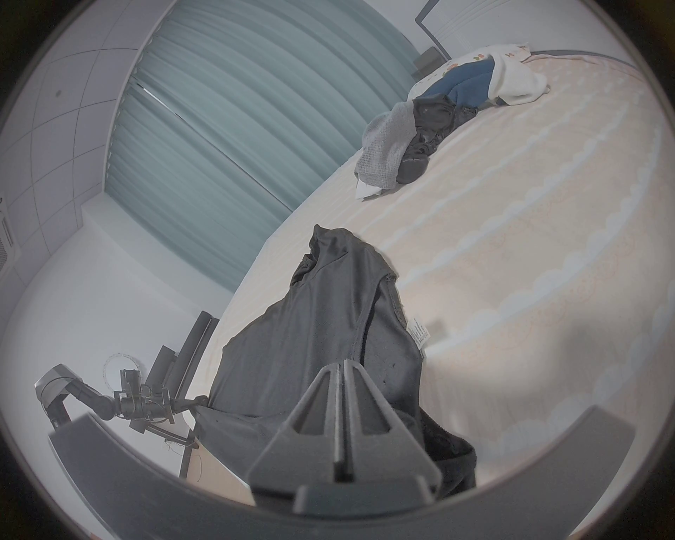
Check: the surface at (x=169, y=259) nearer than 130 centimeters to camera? No
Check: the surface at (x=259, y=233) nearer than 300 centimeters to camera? Yes
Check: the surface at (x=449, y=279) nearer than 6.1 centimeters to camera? No
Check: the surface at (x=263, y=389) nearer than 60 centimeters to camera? Yes
